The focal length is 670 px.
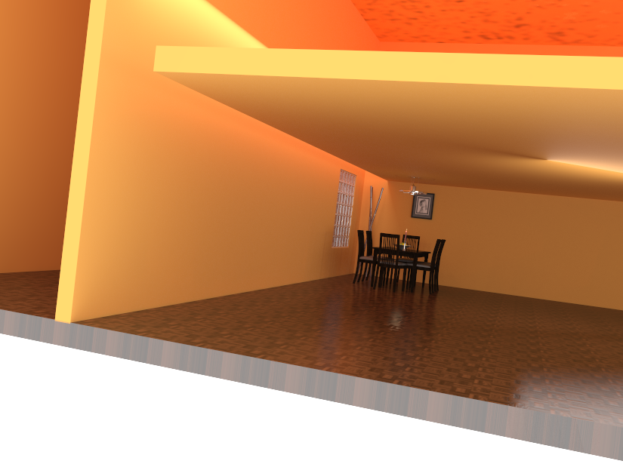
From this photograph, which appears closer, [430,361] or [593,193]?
[430,361]

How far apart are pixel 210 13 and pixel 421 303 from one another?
4337 mm

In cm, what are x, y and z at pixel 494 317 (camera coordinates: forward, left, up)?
(764, -206, -95)

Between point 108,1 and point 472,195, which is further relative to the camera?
point 472,195

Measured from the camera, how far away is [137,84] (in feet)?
16.0

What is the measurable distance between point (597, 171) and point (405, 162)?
7.33 feet

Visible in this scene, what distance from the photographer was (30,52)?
656 cm

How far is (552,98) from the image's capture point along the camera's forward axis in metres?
3.86

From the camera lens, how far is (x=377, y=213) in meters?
12.0

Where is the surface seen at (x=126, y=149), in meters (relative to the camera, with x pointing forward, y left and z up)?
(4.85, 1.35, 0.62)

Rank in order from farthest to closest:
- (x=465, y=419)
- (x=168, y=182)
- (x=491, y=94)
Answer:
1. (x=168, y=182)
2. (x=491, y=94)
3. (x=465, y=419)

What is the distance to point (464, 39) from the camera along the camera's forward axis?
11.3 meters

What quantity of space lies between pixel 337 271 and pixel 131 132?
21.3ft

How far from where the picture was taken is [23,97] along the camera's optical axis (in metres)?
6.54

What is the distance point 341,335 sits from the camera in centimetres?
524

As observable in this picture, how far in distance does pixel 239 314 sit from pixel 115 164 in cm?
172

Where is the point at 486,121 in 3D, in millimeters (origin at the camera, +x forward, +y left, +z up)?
(4856, -1262, 807)

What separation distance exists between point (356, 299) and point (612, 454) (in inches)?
180

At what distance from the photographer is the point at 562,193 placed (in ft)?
34.4

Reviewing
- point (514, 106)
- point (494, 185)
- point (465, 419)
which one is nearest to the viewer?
point (465, 419)

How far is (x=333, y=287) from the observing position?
353 inches

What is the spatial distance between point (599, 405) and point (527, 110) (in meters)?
1.83

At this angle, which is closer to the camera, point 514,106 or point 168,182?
point 514,106
